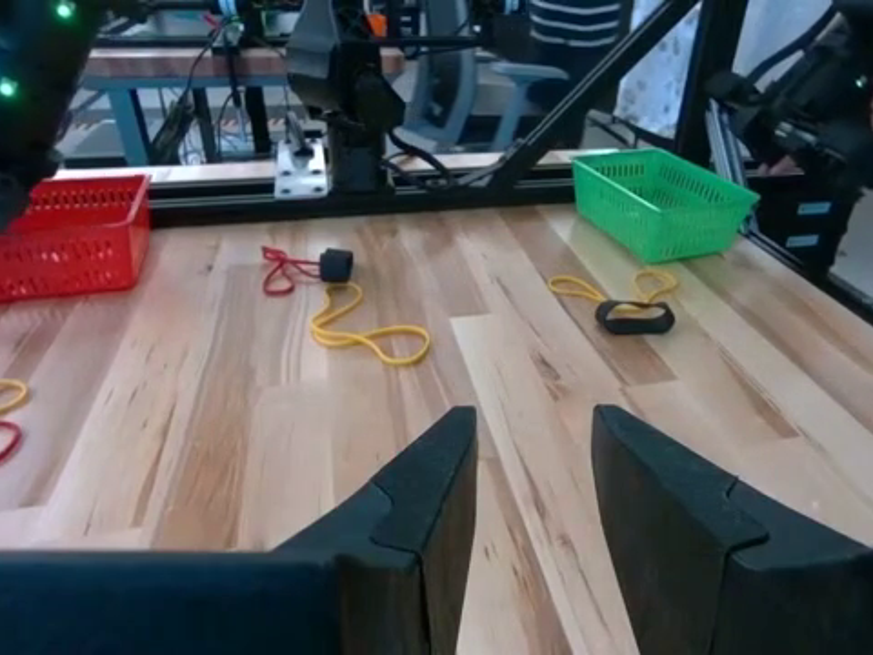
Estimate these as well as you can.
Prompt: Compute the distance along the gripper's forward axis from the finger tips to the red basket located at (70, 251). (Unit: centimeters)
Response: about 31.5cm

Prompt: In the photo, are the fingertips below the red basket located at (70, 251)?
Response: yes

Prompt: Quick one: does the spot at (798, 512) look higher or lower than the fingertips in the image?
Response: lower

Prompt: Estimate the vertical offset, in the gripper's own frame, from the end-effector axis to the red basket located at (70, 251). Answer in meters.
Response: down 0.033m

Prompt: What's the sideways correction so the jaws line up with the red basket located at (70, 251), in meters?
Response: left 0.310m

